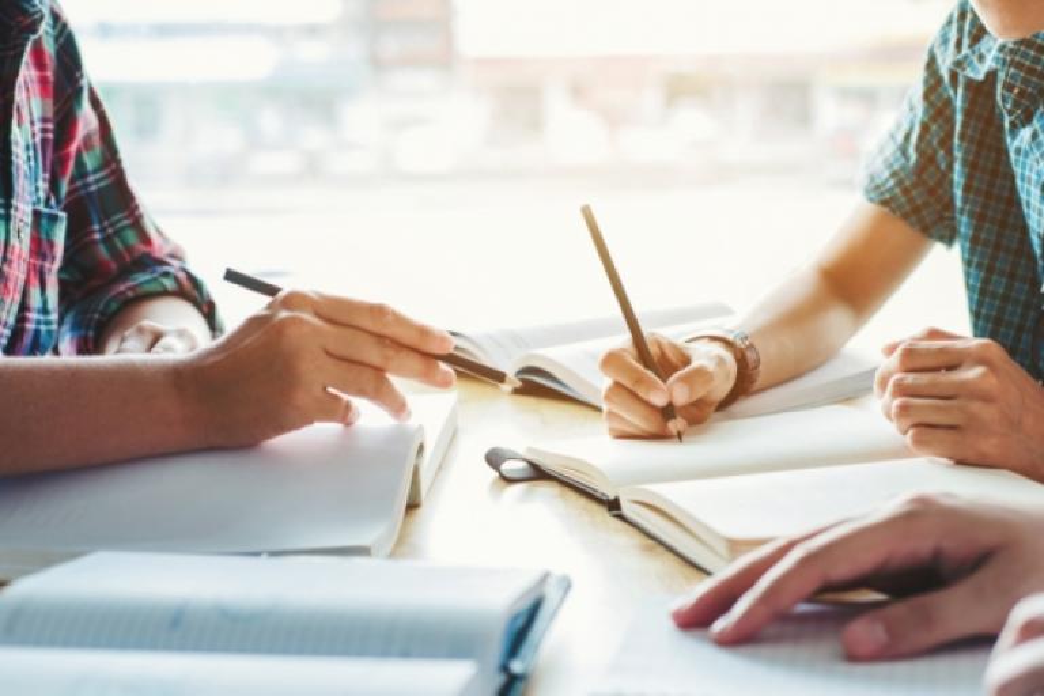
Operator: How long is the pencil at (447, 358), measured along its longest visible side (centimetres)? Format: JSON
Robot: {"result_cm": 20}
Operator: How long is the white page at (738, 447), measured along its longest visible side (centimetres)? Format: JSON
Robot: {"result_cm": 22}
Operator: need width of the wristwatch at (741, 359)
Answer in centimetres. Format: JSON
Robot: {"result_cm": 5}
